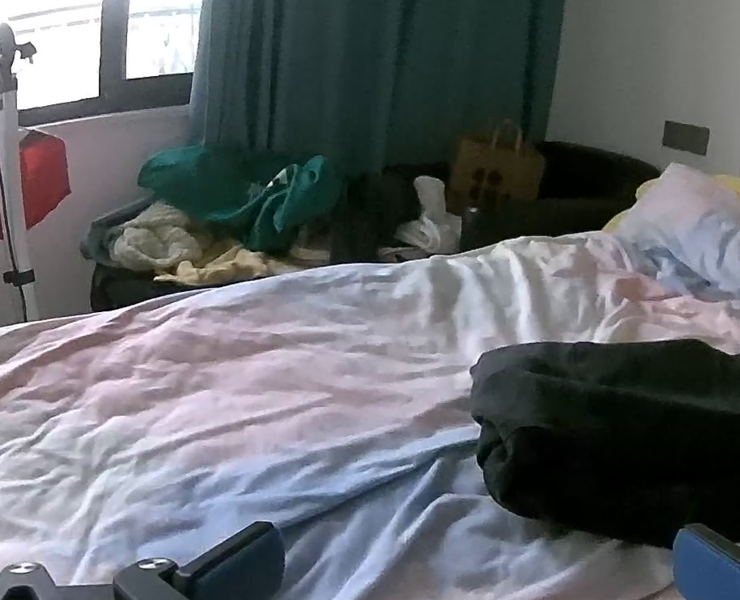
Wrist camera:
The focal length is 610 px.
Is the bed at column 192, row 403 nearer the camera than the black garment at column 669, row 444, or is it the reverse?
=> black garment
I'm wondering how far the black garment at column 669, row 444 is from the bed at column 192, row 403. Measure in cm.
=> 45.0
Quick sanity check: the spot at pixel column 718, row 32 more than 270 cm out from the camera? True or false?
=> false
